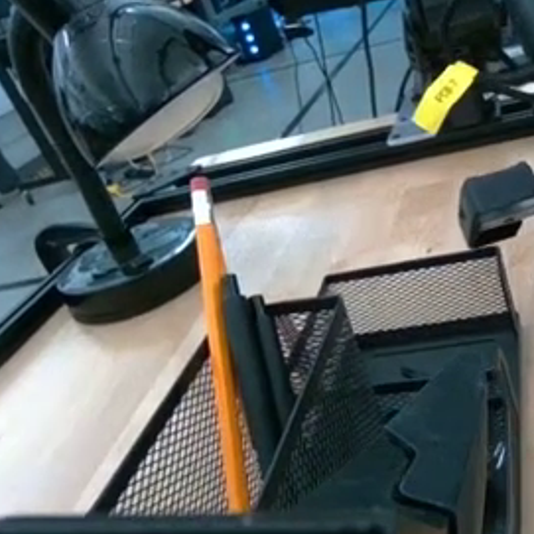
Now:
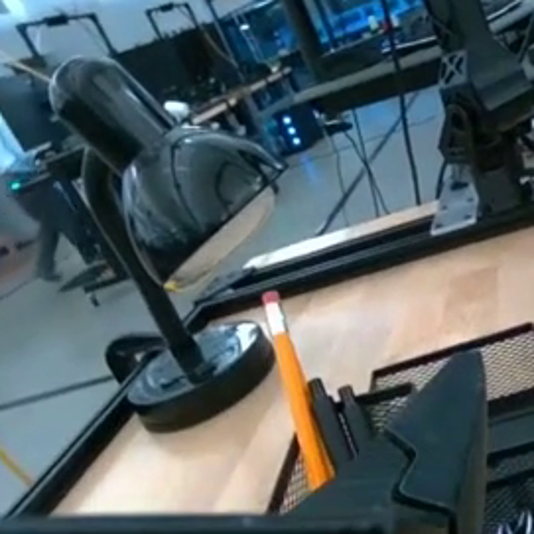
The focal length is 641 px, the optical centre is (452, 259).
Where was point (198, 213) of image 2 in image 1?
[138, 92]
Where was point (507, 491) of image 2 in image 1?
hidden
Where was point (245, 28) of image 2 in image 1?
out of view
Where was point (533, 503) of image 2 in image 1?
hidden
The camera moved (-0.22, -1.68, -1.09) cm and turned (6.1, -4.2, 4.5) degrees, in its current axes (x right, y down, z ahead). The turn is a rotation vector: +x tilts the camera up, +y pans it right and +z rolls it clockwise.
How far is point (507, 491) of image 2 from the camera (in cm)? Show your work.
Same point in image 1: hidden, so can't triangulate
Depth ~ 32.6 cm
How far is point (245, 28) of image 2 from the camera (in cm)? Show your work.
Same point in image 1: out of view, so can't triangulate
Depth ~ 488.2 cm
